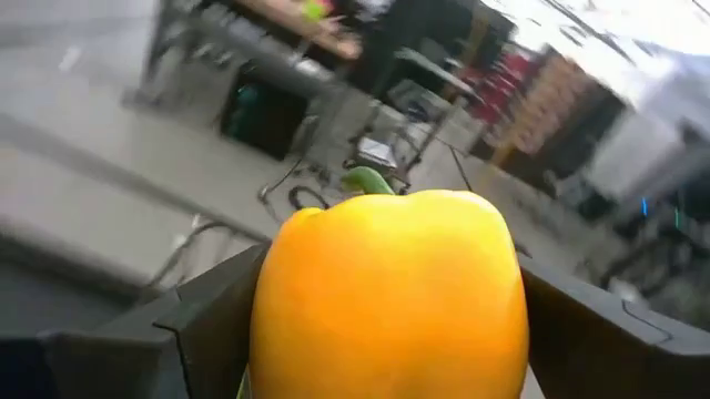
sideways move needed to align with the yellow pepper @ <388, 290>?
4mm to the left
